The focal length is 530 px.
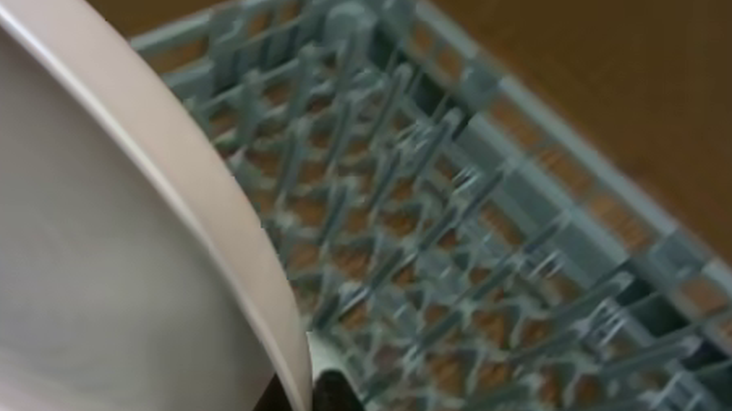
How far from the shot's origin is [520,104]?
1.346ft

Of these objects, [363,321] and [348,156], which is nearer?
[363,321]

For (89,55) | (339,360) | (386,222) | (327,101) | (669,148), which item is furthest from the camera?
(669,148)

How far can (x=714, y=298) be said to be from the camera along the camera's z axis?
1.233 feet

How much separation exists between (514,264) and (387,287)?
0.100 m

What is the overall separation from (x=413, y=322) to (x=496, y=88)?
0.623ft

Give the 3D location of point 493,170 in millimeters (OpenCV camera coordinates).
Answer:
(102, -28, 442)

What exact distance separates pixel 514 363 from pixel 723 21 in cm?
31.0

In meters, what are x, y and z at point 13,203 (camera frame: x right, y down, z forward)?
(-0.079, -0.001, 0.109)

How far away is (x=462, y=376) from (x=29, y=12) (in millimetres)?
358

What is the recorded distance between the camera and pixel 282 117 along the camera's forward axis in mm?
432

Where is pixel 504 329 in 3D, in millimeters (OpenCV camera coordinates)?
(99, 90, 394)

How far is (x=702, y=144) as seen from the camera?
0.489 metres

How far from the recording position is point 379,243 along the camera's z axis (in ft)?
1.327

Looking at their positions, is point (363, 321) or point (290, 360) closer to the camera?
point (290, 360)

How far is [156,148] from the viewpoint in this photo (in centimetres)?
6.6

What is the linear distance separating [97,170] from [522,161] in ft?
1.226

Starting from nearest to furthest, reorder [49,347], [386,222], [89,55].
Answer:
[89,55], [49,347], [386,222]

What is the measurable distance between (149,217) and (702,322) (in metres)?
0.408

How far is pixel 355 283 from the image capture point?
38.0 centimetres

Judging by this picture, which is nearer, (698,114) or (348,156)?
(348,156)

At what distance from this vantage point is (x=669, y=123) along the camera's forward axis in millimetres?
499

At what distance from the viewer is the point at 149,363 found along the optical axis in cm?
12.7
